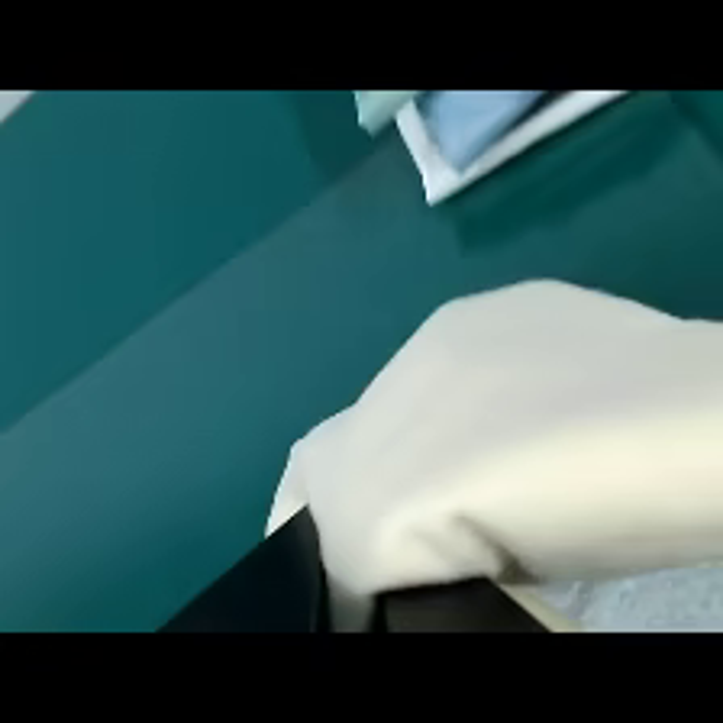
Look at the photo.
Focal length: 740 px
**How distant is pixel column 162, row 605 from pixel column 498, row 605 in centimetres?**
34.5

**what depth is pixel column 162, row 605 at
(in centimetres)**
42.6

**Estimate depth: pixel column 498, row 605. (in centimetres)**
11.3

